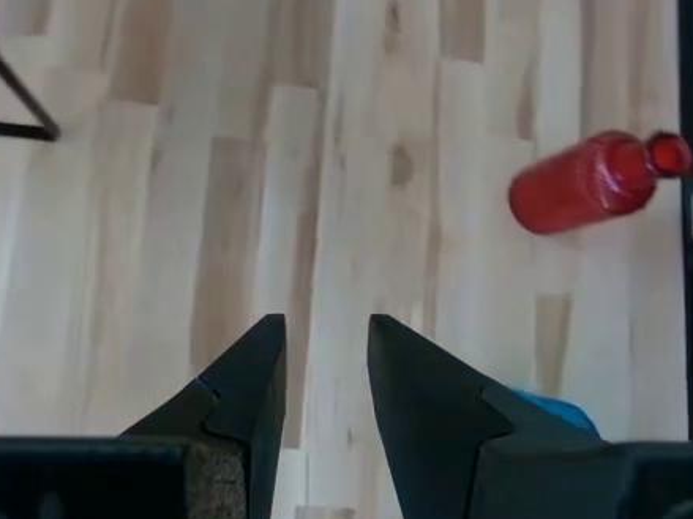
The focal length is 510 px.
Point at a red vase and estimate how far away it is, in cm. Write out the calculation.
Pixel: (588, 186)
Edge pixels: (518, 219), (685, 140)
Apparent size = sqrt((685 - 518)^2 + (219 - 140)^2) = 185 px
Physical size: about 12.7 cm
Depth = focal length * physical size / apparent size = 510 * 12.7 / 185 = 35.0 cm
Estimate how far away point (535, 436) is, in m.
0.06
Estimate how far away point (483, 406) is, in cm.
6.7
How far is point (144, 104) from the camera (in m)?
0.40
